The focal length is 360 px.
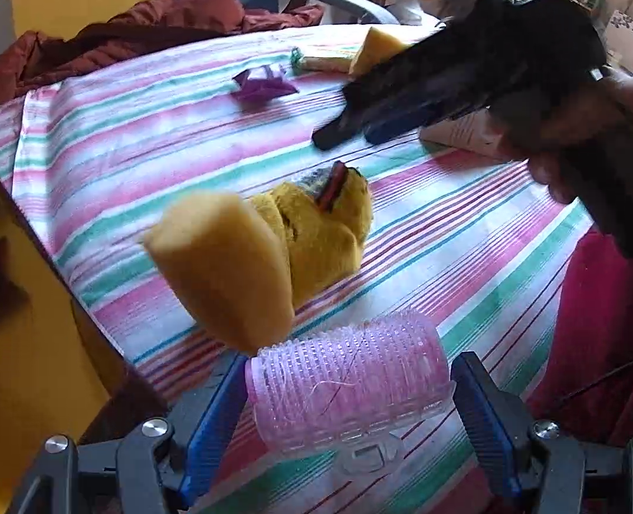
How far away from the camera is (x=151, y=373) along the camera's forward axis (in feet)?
0.518

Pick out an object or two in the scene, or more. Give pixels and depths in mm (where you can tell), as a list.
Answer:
- yellow plush toy (322, 230): 171 mm
- pink hair roller (346, 377): 105 mm
- yellow sponge (228, 271)
- striped tablecloth (440, 259): 224 mm
- gold-lined box (39, 318): 166 mm

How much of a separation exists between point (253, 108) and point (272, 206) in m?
0.197

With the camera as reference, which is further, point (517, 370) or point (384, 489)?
point (517, 370)

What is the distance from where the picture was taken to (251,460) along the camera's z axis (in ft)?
0.456

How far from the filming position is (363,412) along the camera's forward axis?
0.332 feet

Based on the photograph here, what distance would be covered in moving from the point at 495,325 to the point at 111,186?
0.276 meters

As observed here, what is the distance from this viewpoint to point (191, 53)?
1.278 ft

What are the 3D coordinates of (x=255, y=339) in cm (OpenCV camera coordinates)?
(-2.2, 2.9, 12.4)

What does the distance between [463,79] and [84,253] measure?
8.99 inches

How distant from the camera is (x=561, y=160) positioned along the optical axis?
13.1cm

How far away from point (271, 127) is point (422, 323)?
24.1 centimetres

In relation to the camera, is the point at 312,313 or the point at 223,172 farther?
the point at 223,172

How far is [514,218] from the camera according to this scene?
0.261 metres

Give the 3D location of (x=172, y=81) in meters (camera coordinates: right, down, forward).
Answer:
(-0.160, -0.190, 0.340)

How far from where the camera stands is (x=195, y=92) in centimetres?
32.7

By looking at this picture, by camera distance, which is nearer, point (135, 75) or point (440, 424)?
point (440, 424)

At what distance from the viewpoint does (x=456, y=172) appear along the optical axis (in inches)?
11.42
